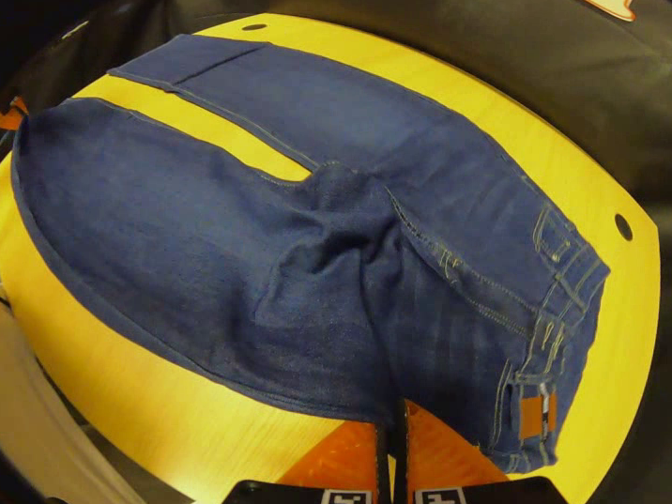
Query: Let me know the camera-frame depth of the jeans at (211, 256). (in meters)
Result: Roughly 0.210 meters
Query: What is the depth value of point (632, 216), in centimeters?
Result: Roughly 32.2 centimeters
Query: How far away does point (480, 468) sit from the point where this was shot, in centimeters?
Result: Roughly 6.7 centimeters
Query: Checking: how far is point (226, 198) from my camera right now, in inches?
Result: Roughly 9.0 inches
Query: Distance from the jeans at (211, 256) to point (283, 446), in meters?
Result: Roughly 0.157 meters
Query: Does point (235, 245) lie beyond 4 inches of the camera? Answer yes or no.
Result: Yes
